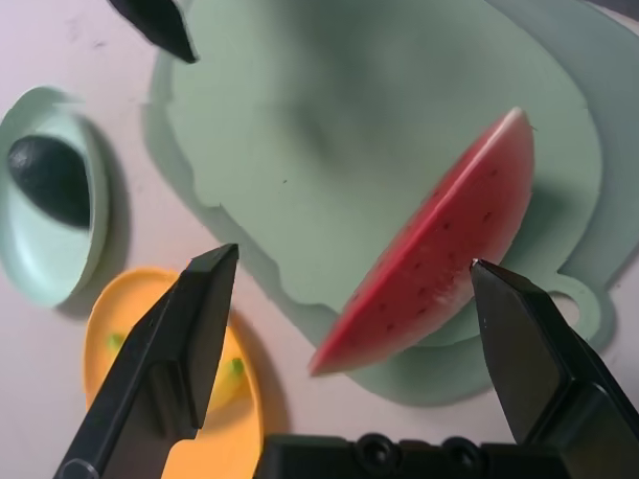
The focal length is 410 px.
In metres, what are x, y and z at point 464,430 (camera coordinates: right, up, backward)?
(0.076, -0.100, -0.213)

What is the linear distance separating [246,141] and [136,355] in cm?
22.2

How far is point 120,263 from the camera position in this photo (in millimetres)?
350

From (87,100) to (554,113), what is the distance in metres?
0.372

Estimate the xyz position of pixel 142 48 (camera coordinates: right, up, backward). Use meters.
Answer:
(-0.143, 0.154, -0.334)

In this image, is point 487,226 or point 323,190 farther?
point 323,190

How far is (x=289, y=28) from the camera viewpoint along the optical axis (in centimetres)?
26.2

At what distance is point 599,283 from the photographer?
0.588 feet

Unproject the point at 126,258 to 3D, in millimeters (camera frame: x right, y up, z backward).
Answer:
(-162, -16, -346)

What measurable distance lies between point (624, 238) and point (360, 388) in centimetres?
15.5

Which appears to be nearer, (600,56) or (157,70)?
(600,56)

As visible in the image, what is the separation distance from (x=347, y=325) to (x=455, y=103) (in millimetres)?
127

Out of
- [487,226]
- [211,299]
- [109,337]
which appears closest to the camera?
[211,299]

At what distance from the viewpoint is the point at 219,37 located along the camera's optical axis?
29.1cm

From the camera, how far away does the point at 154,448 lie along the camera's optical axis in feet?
0.258

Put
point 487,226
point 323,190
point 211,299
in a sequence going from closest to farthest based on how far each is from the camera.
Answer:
point 211,299, point 487,226, point 323,190

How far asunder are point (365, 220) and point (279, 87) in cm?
10.5

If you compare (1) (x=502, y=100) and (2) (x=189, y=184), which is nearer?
(1) (x=502, y=100)

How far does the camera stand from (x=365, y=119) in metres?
0.238

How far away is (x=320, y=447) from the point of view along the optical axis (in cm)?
6.0

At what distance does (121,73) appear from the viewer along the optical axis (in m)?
0.347

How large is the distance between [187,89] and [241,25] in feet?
0.204

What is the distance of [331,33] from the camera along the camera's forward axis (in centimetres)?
24.8
